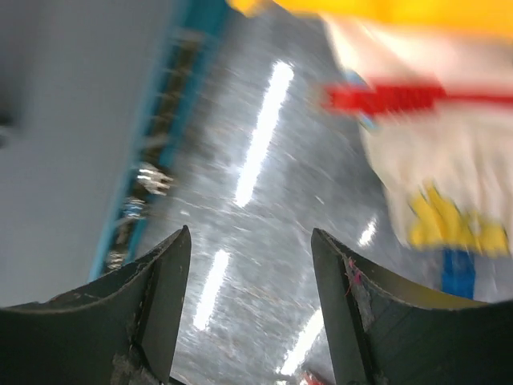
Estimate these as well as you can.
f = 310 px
[INFO] sideways alignment to the yellow cloth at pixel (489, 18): 8 cm to the right
[INFO] distance from camera to the yellow cloth: 10 cm
